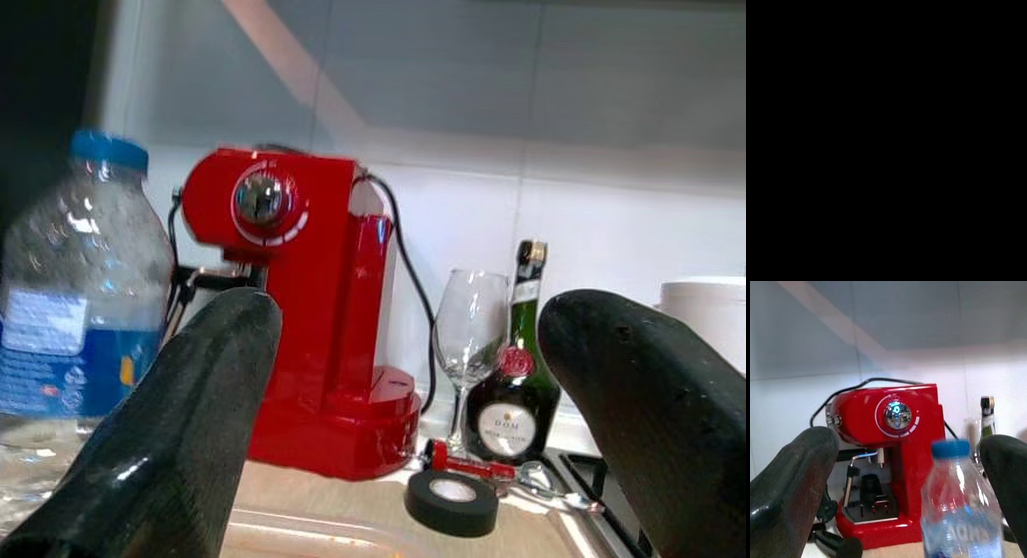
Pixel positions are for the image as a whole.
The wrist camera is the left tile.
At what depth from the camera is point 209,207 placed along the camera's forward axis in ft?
1.444

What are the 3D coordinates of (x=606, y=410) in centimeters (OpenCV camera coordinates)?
(4.0, 2.4, 8.1)

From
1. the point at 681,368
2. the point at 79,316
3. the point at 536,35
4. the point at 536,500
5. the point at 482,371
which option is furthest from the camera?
the point at 536,35

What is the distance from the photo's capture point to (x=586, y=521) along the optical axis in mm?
360

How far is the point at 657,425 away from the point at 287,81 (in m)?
0.672

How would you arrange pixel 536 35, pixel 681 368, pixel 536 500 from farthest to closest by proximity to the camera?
pixel 536 35 → pixel 536 500 → pixel 681 368

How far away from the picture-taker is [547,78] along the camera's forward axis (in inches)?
23.65

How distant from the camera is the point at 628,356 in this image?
7.4 cm

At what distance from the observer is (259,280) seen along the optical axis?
18.39 inches

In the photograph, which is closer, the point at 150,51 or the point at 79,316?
the point at 79,316

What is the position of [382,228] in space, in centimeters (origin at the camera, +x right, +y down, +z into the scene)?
(0.9, -4.3, 45.3)

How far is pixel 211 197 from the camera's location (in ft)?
1.446

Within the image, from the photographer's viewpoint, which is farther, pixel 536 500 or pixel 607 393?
pixel 536 500

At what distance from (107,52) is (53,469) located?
2.172ft

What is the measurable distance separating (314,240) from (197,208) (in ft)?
0.391

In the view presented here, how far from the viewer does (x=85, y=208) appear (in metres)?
0.186

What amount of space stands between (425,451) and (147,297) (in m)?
0.325

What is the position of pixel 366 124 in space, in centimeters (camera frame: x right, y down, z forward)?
(-0.9, -20.0, 63.6)

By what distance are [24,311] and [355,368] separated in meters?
0.292

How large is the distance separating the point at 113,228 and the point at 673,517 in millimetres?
196

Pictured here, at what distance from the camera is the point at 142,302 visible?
19.2 cm

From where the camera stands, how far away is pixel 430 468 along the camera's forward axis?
1.376ft

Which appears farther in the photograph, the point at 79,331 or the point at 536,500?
the point at 536,500
